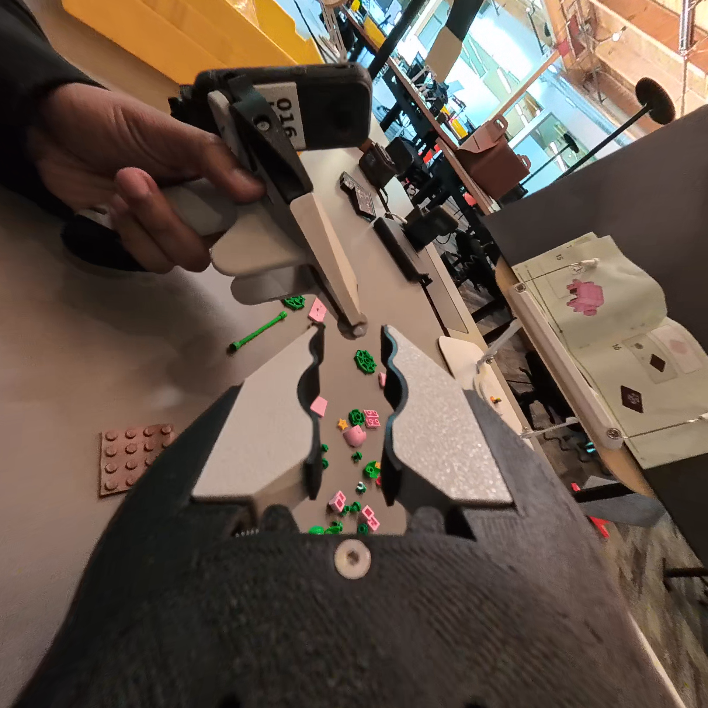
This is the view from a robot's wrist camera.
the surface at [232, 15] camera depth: 31 centimetres.
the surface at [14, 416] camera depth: 14 centimetres.
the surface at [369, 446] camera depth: 27 centimetres.
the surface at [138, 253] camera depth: 17 centimetres.
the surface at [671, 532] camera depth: 388 centimetres.
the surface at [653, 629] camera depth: 215 centimetres.
